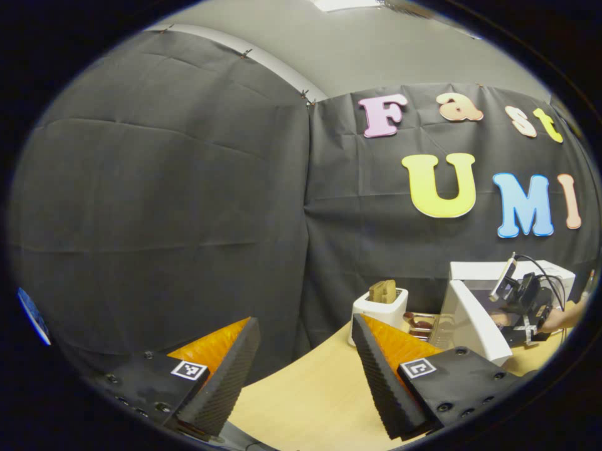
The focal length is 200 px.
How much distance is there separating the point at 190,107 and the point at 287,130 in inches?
22.27

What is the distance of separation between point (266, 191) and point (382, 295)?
63.5cm

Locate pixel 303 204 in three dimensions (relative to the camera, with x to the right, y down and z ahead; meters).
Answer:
(0.011, -0.121, 1.011)

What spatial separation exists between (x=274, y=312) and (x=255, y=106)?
1.120 m

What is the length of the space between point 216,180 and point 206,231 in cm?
21.0

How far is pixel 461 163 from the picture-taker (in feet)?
2.130

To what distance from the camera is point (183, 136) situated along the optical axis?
1.780 feet

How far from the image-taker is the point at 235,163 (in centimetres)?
71.9

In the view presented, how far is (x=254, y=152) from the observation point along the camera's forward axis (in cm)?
79.7

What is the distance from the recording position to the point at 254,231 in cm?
76.6

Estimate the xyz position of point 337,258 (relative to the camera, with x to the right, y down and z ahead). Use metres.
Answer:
(0.174, 0.177, 0.926)

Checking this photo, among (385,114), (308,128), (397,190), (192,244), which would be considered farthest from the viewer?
(308,128)

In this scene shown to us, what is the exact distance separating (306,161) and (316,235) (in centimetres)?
47.8

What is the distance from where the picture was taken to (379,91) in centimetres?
98.5

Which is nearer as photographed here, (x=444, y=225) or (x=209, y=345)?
(x=209, y=345)

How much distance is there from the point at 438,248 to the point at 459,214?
0.637ft

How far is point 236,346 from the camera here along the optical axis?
92 millimetres

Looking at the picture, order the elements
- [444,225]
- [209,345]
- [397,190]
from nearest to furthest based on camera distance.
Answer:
1. [209,345]
2. [444,225]
3. [397,190]

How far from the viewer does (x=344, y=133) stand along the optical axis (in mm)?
1033

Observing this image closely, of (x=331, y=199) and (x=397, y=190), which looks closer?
(x=397, y=190)

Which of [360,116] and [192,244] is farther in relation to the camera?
[360,116]

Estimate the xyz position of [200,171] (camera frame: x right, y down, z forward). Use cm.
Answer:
(-34.3, -20.9, 60.4)

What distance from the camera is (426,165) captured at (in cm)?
75.4
